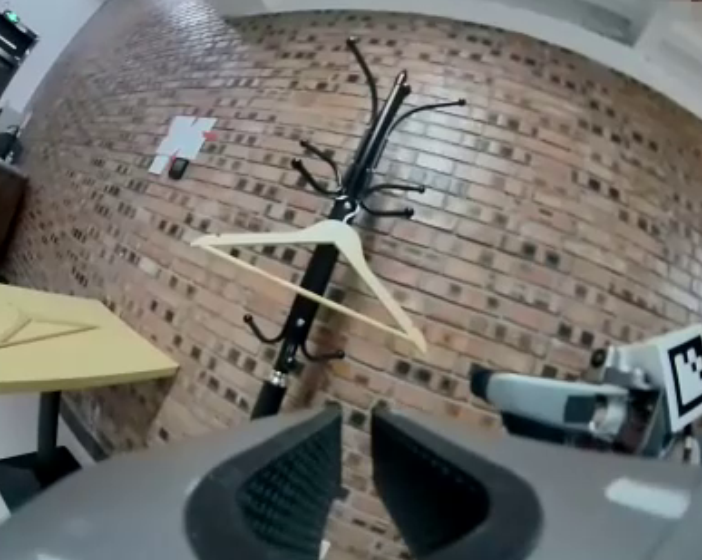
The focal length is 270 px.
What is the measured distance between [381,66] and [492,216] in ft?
2.503

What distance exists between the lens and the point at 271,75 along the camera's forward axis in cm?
105.4

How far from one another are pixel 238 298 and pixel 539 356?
92.4 centimetres

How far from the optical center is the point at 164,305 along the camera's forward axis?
3.082 feet

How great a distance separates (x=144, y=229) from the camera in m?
1.035

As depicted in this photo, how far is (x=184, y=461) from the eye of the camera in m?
0.061

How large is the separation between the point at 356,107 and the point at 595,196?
87.2 centimetres

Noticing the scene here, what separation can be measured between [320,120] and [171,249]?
2.517 feet

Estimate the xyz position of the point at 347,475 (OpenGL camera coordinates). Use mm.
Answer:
(-11, -556, -677)

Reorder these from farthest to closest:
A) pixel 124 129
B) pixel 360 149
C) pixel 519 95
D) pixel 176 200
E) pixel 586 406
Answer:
pixel 124 129, pixel 176 200, pixel 519 95, pixel 360 149, pixel 586 406

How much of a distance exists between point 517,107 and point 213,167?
1.168 metres

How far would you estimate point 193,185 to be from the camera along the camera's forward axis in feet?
3.323

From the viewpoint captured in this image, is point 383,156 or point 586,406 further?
point 383,156

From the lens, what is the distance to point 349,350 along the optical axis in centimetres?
73.9

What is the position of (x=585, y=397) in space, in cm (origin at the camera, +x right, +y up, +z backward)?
(16.1, -8.1, -14.5)

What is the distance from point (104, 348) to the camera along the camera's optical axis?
27.75 inches

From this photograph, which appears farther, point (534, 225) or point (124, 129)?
point (124, 129)

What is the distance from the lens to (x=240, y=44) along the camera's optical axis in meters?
1.171

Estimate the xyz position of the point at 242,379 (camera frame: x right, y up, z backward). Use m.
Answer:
(-0.350, -0.321, -0.817)

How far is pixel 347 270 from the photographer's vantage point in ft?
2.564

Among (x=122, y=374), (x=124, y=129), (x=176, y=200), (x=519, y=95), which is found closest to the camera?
(x=122, y=374)

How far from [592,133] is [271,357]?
1.317 meters

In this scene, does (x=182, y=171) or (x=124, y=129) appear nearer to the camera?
(x=182, y=171)
